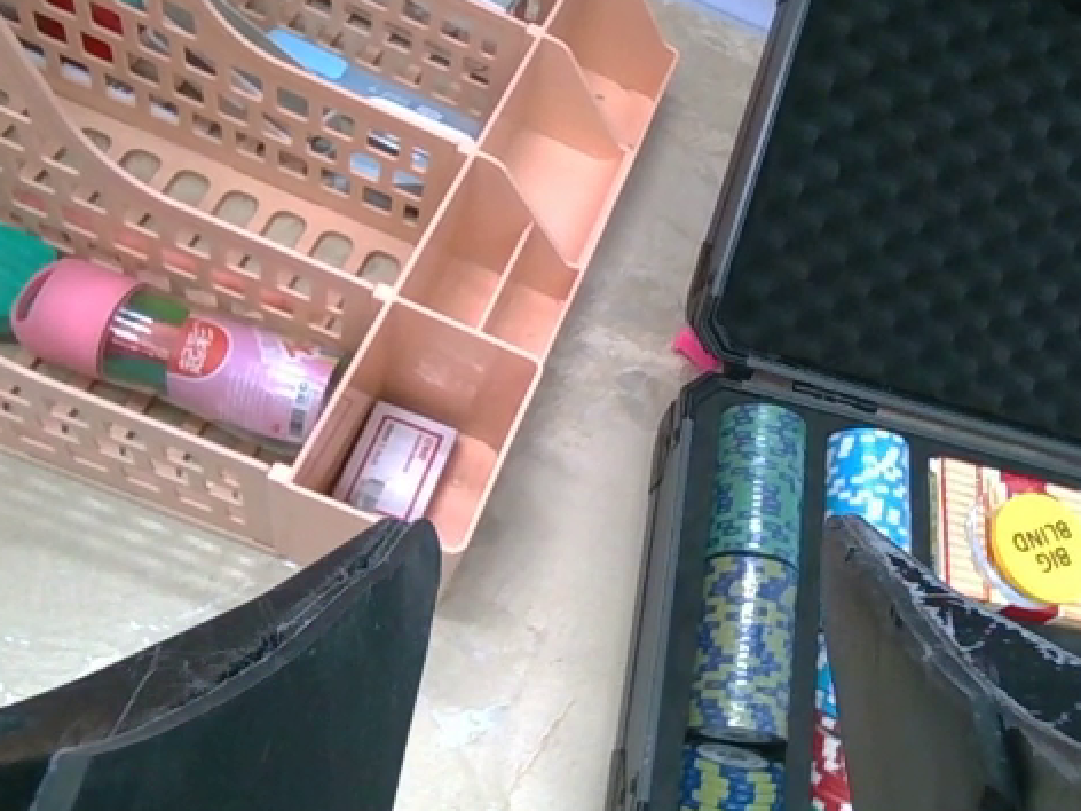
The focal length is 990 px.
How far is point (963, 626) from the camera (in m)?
0.10
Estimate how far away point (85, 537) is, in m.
0.38
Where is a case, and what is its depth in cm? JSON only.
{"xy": [1050, 232], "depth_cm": 48.1}
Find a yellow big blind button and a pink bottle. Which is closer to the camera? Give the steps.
Yellow big blind button: at (1043, 546), depth: about 42.5 cm
Pink bottle: at (99, 324), depth: about 37.1 cm
Compare the depths: 37.1 < 42.5
Closer to the camera: pink bottle
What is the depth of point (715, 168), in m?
0.57
